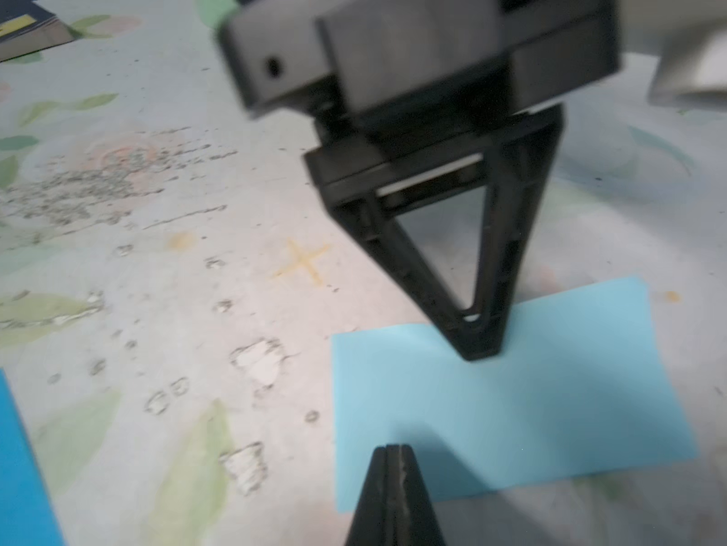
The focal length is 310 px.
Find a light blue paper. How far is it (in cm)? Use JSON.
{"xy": [564, 408], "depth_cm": 11.6}
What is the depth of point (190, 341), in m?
0.13
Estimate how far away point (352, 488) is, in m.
0.10
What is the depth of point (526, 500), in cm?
10.2
